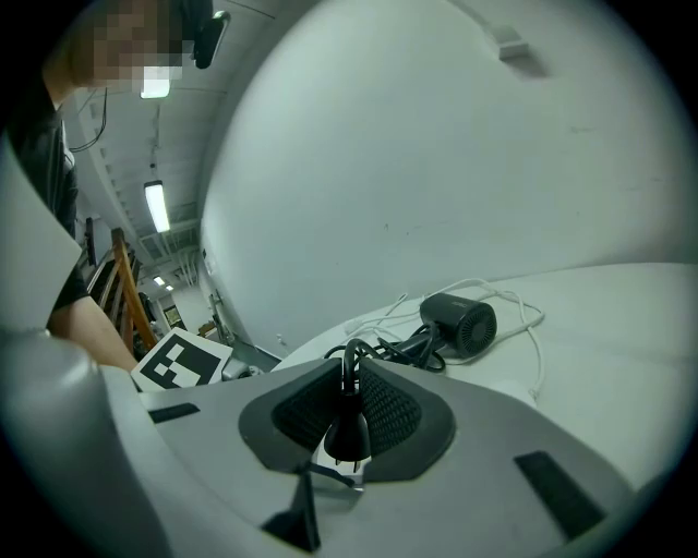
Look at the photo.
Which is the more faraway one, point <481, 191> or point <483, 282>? point <483, 282>
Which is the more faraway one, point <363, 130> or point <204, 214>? point <204, 214>
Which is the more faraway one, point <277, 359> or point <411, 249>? point <277, 359>
